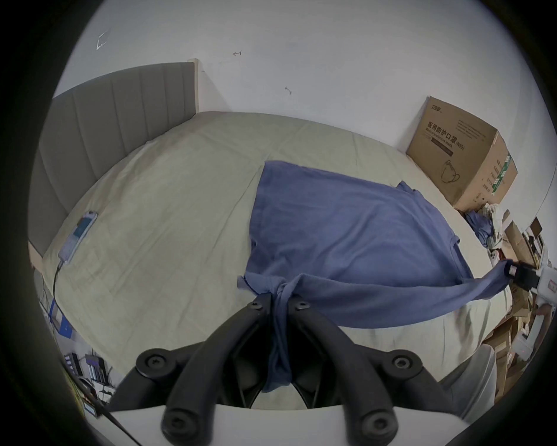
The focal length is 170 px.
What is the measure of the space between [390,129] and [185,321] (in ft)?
4.46

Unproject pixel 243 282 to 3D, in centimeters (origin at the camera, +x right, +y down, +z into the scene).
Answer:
(-4.9, 8.1, 21.8)

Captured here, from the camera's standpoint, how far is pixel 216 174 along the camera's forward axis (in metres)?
0.38

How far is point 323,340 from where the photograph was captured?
2.30 inches

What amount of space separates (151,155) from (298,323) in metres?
0.64

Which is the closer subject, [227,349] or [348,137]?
[227,349]

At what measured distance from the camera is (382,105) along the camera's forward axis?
2.475 feet

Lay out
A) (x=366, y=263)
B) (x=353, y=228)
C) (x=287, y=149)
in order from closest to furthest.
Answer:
(x=366, y=263) < (x=353, y=228) < (x=287, y=149)

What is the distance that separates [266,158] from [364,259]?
0.37 m

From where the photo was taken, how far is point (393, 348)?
0.531ft

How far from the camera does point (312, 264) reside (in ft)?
0.81

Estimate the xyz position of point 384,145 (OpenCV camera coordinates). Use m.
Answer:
(0.687, -0.503, 0.867)

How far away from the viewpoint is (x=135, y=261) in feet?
0.67

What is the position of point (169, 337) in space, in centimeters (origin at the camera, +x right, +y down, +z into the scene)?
(-13.7, 14.3, 14.7)

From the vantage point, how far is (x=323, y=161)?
1.637 ft

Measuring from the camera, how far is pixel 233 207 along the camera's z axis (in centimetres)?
31.2

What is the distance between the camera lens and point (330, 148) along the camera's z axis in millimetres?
601

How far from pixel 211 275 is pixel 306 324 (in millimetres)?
185

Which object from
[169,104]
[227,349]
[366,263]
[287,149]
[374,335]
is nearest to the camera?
[227,349]

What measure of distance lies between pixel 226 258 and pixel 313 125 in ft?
2.86

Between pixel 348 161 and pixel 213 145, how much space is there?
0.47 metres

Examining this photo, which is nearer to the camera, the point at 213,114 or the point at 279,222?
the point at 279,222

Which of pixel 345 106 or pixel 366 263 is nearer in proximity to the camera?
pixel 366 263
